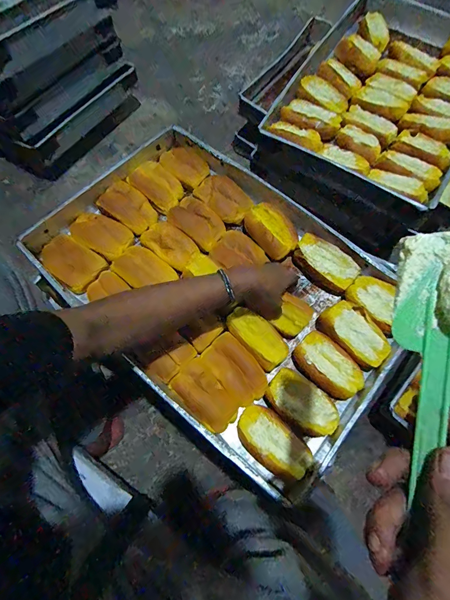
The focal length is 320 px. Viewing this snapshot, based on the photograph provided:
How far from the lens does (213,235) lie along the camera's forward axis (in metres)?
0.619

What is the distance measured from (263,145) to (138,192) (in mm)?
363

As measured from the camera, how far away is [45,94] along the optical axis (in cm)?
81.1

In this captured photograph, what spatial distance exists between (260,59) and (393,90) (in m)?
0.640

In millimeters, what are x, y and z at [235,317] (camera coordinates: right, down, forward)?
(18, 30, 543)

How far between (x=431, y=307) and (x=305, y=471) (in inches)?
14.59

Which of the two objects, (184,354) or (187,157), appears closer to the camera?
(184,354)

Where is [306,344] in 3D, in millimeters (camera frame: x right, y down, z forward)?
(136, 74, 525)

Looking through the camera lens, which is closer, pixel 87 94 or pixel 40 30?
pixel 40 30

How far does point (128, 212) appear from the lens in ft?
2.141

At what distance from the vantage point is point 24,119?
32.05 inches

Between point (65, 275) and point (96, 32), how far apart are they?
693 mm

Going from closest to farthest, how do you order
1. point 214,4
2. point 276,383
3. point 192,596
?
point 192,596
point 276,383
point 214,4

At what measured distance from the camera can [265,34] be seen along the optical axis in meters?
1.207

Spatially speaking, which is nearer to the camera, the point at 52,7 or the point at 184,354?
the point at 184,354

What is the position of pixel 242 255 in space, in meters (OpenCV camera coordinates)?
(0.034, -0.085, 0.608)

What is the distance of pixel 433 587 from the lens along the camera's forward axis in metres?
0.133

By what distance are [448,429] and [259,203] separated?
1.772 feet

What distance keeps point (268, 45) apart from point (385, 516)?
4.910 ft

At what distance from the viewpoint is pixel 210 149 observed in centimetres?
66.1

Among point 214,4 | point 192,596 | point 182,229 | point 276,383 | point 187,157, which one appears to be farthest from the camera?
point 214,4

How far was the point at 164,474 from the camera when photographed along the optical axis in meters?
0.659

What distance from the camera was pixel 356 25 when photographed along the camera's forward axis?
35.12 inches
